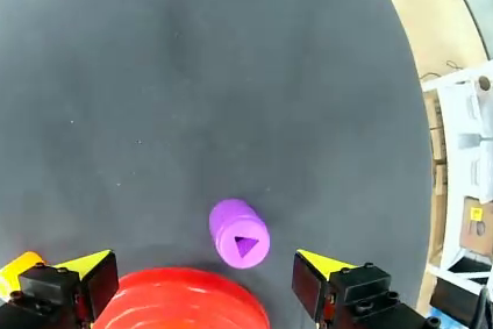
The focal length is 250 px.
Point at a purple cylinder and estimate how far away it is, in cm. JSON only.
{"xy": [240, 231], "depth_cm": 13.2}
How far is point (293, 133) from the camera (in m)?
0.183
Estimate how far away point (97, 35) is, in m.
0.174
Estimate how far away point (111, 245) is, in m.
0.179
